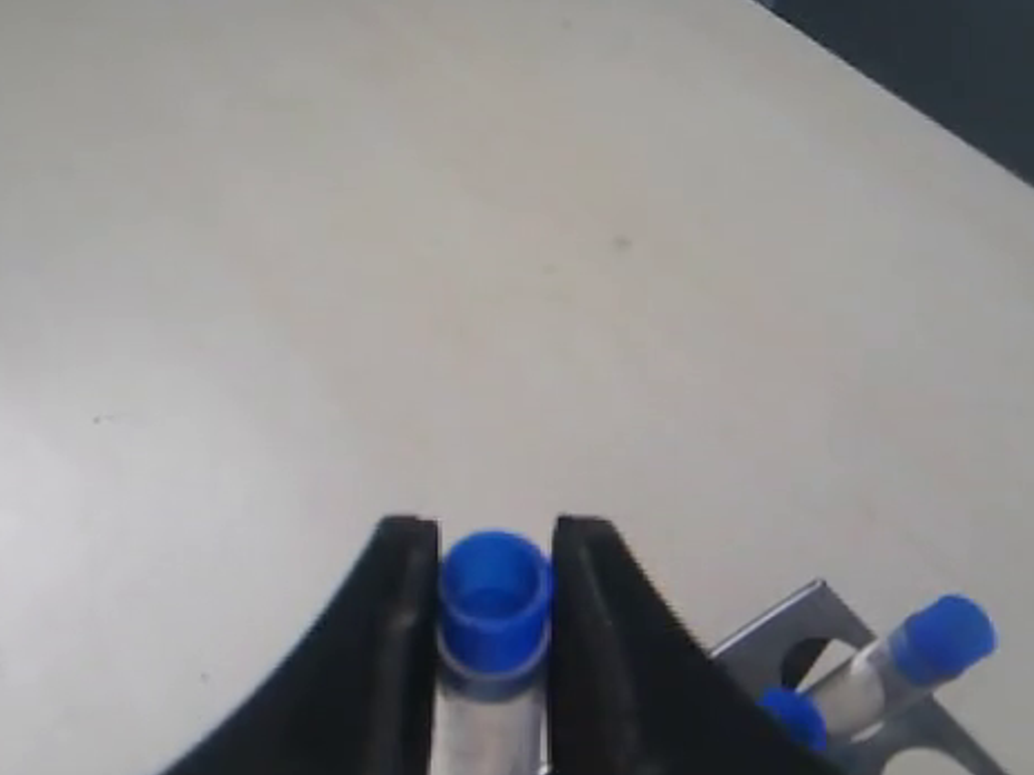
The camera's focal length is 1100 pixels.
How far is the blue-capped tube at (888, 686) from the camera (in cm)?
19.9
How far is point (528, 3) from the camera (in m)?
0.576
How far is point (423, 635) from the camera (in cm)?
9.4
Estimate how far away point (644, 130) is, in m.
0.504
